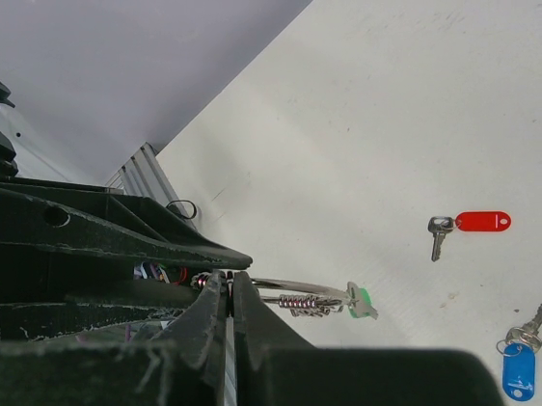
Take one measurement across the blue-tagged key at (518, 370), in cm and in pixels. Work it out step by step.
True size ≈ 4.8 cm
Opposite edges: (518, 343), (518, 400)
Size in pixels = 400 - 343 = 57 px
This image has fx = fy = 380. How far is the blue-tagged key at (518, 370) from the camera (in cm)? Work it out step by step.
Depth = focal length * true size / size in pixels = 380 * 4.8 / 57 = 32.0 cm
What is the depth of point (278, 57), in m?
0.685
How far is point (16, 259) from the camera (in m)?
0.153
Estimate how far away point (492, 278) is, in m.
0.367
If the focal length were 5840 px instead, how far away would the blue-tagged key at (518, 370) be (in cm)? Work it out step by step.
Depth = focal length * true size / size in pixels = 5840 * 4.8 / 57 = 491.8 cm
